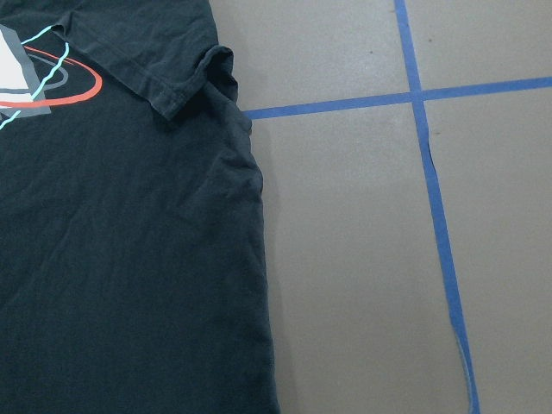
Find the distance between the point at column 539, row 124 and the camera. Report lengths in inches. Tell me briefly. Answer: Depth: 13.0 inches.
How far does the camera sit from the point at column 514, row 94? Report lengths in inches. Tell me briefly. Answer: Estimated at 13.4 inches.
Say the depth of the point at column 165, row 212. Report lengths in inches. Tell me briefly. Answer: Maybe 13.5 inches.
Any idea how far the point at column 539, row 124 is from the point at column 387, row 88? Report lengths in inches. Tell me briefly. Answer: Somewhere around 5.0 inches.
